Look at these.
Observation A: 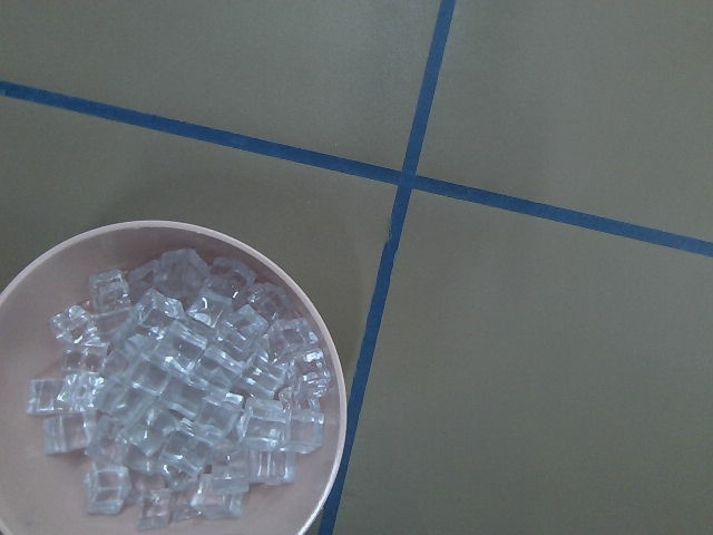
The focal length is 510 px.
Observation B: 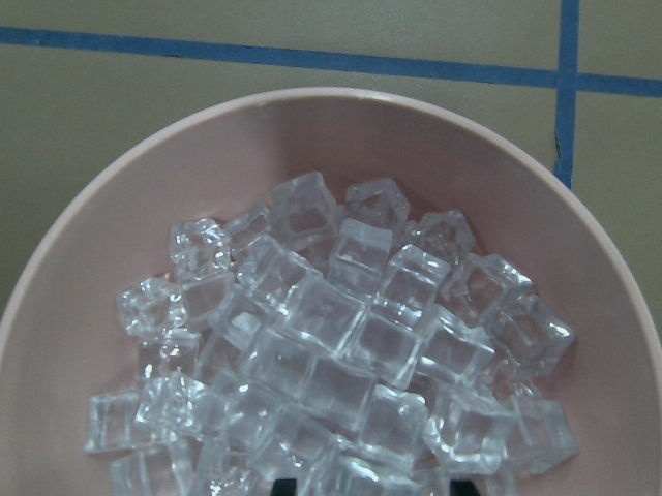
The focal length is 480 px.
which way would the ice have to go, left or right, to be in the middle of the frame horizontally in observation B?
Right
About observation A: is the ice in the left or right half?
Left
